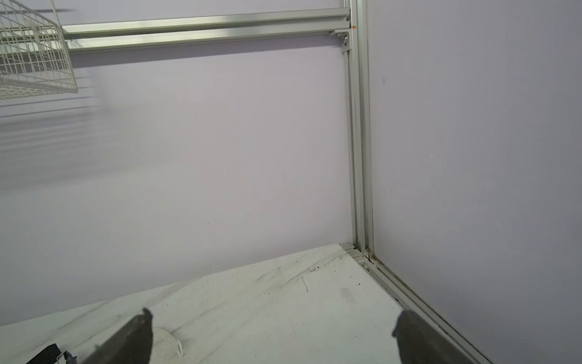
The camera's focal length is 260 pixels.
3D distance between the surface at [51, 145] and the surface at [139, 56] (m): 0.189
the surface at [394, 199] depth from viewpoint (m): 0.457
estimated 3D distance, the surface at [468, 14] to the surface at [45, 114] (m): 0.570
3D dist the surface at [96, 237] to the surface at [394, 199] (m): 0.516
depth margin the surface at [139, 56] over the surface at [468, 14] (m): 0.096
distance to the surface at [96, 237] minus distance to the surface at [45, 114] (m): 0.056
